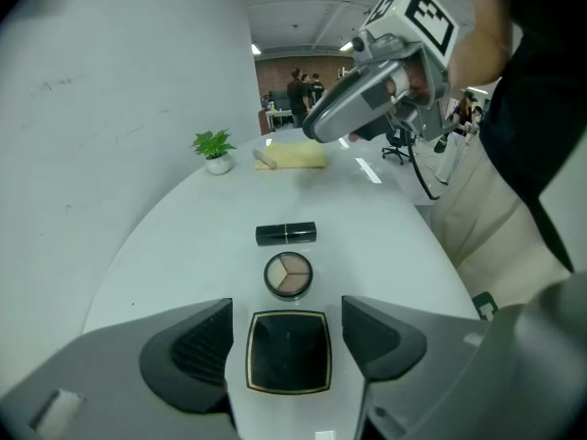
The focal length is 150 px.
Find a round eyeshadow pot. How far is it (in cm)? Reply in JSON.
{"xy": [289, 275], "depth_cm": 14.9}
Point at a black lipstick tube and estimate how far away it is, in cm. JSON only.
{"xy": [286, 234], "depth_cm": 18.0}
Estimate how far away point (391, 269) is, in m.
0.157
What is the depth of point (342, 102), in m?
0.106
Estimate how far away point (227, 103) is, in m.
0.688
